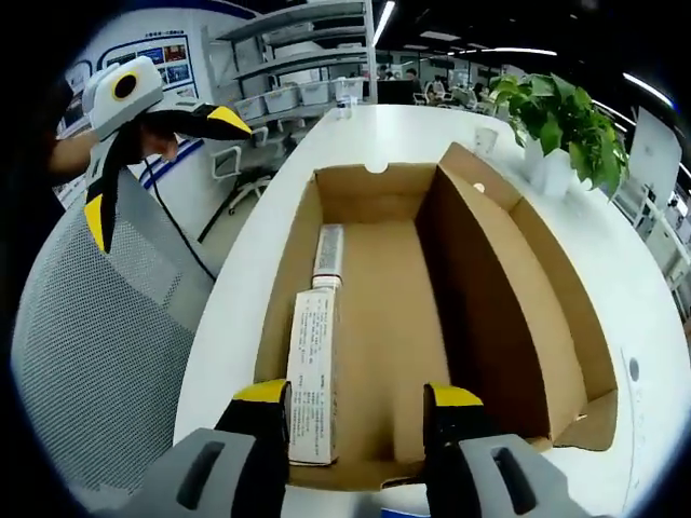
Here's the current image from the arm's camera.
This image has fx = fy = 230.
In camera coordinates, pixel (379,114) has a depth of 0.88 metres.
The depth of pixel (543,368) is 0.09 metres.
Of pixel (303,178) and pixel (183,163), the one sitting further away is pixel (183,163).
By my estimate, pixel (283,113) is 1.64 metres from the camera.
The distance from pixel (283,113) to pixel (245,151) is 0.52 metres.
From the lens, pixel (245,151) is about 1.80 metres away.
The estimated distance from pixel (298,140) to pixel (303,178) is 2.05 metres.
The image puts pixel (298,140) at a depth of 2.01 metres.
